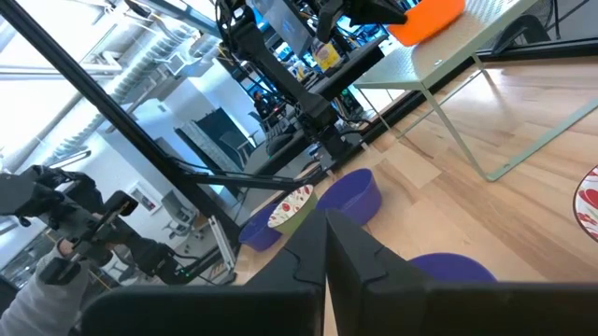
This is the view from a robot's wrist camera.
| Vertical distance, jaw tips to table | 20.3 centimetres. |
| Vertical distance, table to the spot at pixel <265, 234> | 2.2 centimetres. |
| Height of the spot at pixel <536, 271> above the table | 0.0 centimetres. |
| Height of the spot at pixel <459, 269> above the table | 3.4 centimetres. |
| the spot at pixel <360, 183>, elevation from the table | 1.7 centimetres. |
